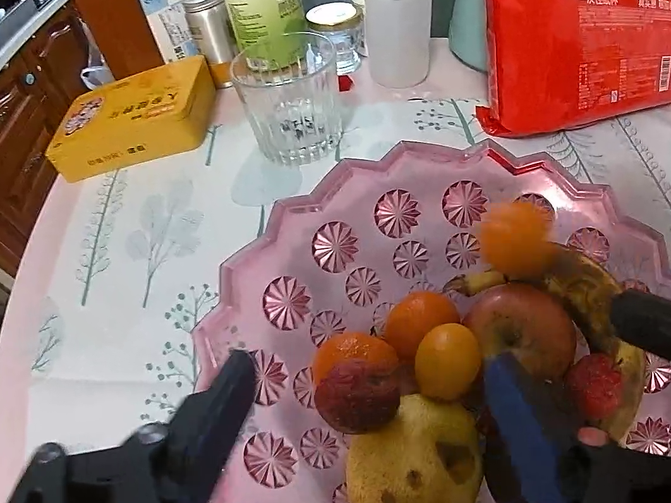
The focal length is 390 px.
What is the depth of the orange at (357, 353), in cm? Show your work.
Physical size ≈ 4.0 cm
Endpoints: (312, 361), (392, 348)
Apparent size = √((392 - 312)² + (361 - 348)²) = 81 px
Distance = focal length · physical size / apparent size = 390 · 4.0 / 81 = 19.3 cm
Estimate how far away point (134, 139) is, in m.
0.31
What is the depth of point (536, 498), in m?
0.07
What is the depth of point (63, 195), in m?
0.33
